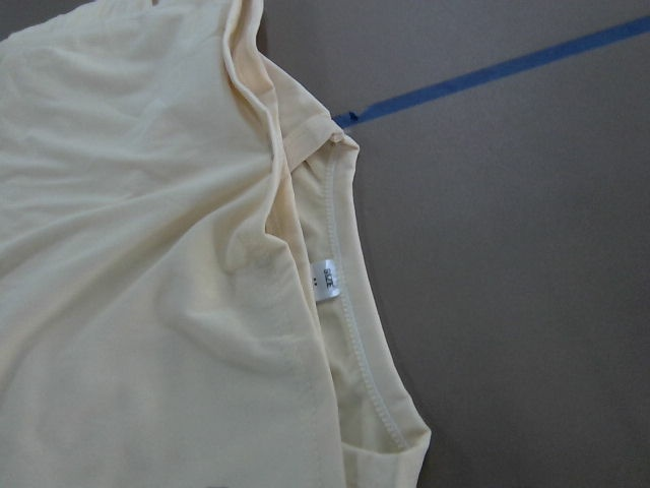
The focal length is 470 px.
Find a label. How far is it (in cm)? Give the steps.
Pixel: (323, 269)
Edges: (321, 260), (328, 298)
Span in the image = √((328 − 321)² + (298 − 260)²) = 39 px
Real span ≈ 2.0 cm
Depth = focal length × real span ÷ span in the image = 470 × 2.0 ÷ 39 = 24.1 cm
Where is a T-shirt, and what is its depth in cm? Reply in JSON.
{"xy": [193, 341], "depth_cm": 23.5}
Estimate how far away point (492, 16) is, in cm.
27.8
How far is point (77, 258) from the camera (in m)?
0.25
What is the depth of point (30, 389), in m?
0.24
